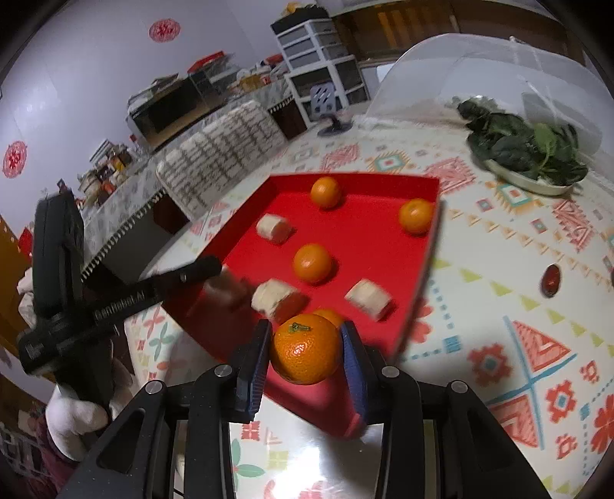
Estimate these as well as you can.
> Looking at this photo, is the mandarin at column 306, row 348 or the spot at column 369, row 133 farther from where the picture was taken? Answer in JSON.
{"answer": "spot at column 369, row 133"}
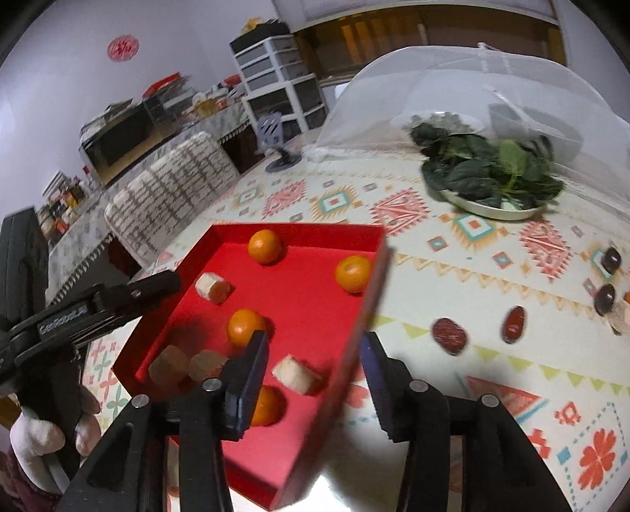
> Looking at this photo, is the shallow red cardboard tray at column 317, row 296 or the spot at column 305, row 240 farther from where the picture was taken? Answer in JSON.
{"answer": "spot at column 305, row 240"}
